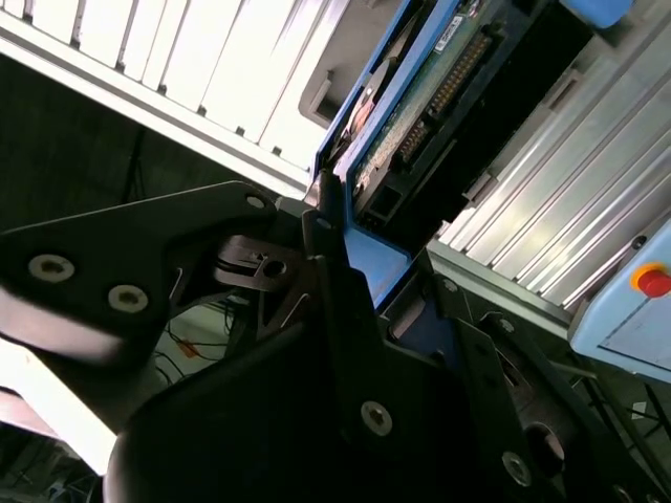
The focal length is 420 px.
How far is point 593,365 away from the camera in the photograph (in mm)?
1559

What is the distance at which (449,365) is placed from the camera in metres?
0.096

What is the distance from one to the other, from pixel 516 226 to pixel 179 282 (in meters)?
0.433

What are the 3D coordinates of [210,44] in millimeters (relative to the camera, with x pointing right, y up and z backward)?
(-110, 180, -365)

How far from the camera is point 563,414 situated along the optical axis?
101 mm

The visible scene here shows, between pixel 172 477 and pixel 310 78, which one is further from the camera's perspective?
pixel 310 78

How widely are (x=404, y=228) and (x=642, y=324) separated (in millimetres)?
495

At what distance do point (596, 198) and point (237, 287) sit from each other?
45.0 cm

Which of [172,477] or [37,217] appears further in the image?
[37,217]

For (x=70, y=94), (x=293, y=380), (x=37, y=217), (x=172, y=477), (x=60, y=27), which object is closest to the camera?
(x=172, y=477)

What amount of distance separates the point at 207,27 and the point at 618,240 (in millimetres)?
480

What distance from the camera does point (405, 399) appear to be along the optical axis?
0.249 ft

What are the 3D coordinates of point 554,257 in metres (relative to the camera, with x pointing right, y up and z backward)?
(0.254, -0.010, -0.477)

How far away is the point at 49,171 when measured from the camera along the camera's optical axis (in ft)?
4.254

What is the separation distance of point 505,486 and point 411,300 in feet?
0.227

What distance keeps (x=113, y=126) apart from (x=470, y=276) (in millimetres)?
1155

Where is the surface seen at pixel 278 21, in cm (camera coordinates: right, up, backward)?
(-4.8, 19.5, -35.4)

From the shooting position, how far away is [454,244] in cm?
47.0

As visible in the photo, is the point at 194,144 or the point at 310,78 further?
the point at 194,144

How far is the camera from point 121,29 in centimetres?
35.9

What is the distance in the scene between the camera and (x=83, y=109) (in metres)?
1.192

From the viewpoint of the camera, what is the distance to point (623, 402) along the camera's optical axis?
1.760m

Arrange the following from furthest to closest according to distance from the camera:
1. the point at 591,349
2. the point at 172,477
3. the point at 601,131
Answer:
the point at 591,349, the point at 601,131, the point at 172,477
